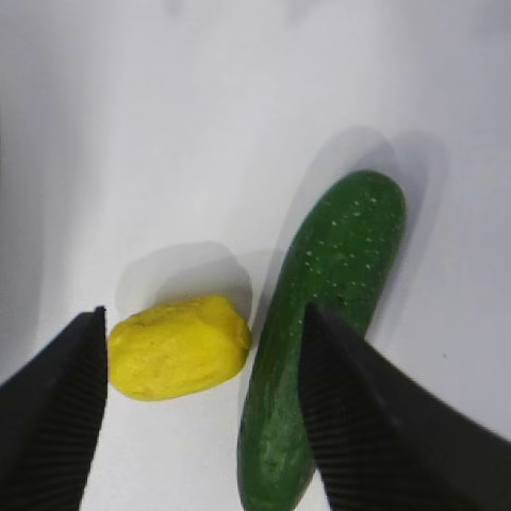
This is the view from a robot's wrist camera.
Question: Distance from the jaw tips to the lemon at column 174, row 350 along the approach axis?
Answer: about 0.105 meters

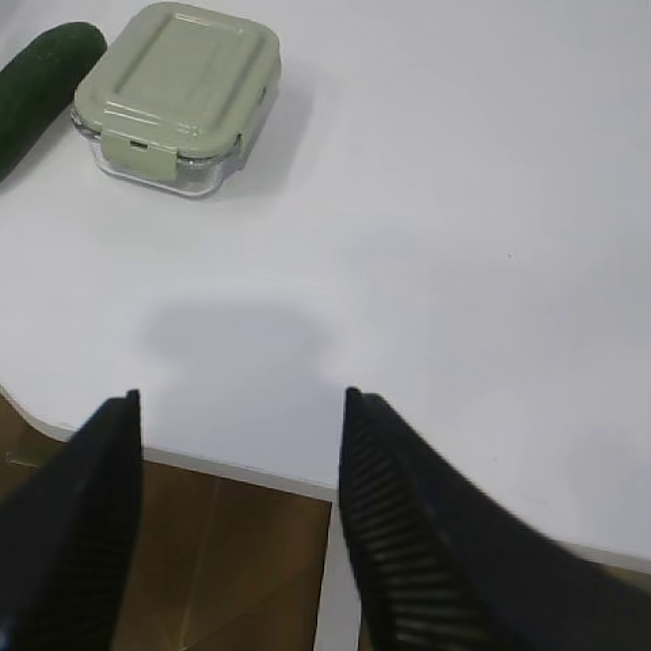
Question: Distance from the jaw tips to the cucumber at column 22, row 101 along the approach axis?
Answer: about 0.341 meters

